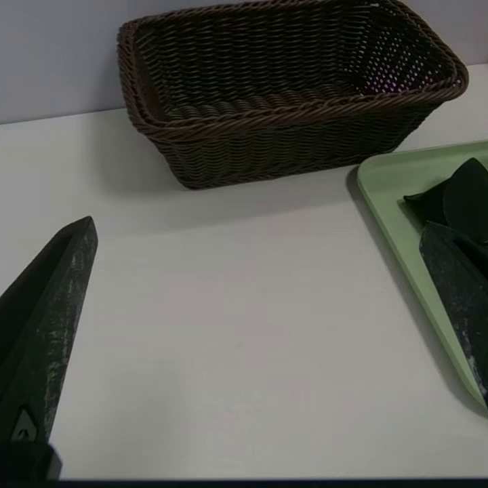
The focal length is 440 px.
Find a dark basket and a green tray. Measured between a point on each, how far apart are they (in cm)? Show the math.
Dark basket: at (279, 87), depth ≈ 52.3 cm
Green tray: at (400, 173), depth ≈ 43.6 cm
Offset across the image ≈ 16.1 cm
Depth offset = 52.3 − 43.6 = 8.7 cm
Distance = √(offset across the image² + depth offset²) = √(16.1² + 8.7²) = 18.3 cm
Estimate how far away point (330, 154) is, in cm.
42.9
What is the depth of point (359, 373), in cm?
31.2
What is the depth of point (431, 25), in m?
0.52
